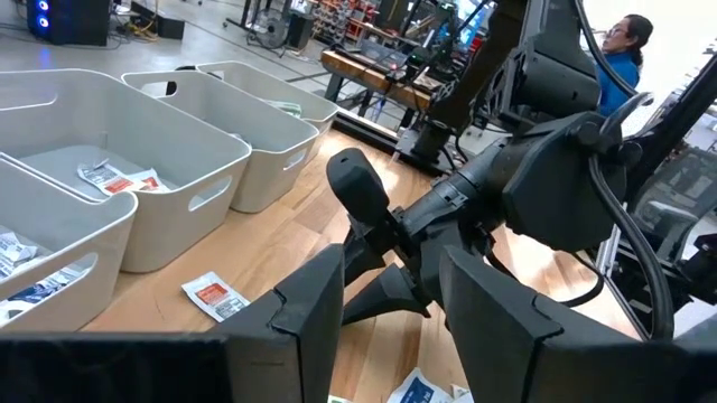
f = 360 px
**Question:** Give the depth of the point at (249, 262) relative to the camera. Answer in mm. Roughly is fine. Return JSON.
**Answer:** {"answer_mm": 333}

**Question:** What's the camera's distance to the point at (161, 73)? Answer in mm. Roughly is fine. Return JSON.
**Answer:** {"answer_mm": 432}

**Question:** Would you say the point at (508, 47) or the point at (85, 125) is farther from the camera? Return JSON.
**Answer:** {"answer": "point at (508, 47)"}

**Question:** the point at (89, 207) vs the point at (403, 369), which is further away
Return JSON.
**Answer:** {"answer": "point at (403, 369)"}

